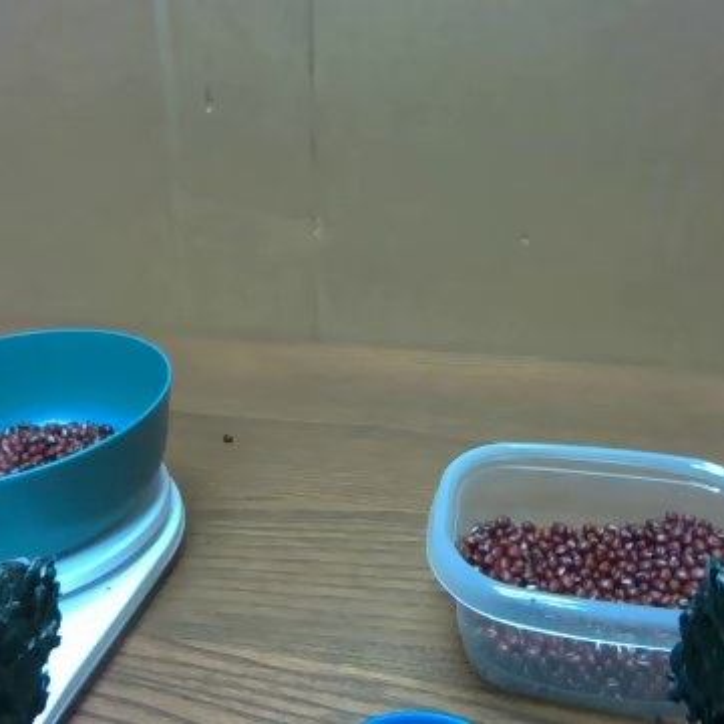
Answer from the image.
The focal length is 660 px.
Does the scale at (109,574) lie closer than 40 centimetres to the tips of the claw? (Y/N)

Y.

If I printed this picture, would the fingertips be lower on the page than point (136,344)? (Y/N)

Y.

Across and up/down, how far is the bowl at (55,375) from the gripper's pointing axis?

Left 20.6 centimetres, down 10.8 centimetres.

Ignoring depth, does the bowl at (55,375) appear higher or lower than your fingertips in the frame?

Higher.

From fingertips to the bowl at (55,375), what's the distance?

37.6 centimetres.

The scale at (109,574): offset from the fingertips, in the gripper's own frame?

Left 13.5 centimetres, down 16.0 centimetres, forward 17.6 centimetres.

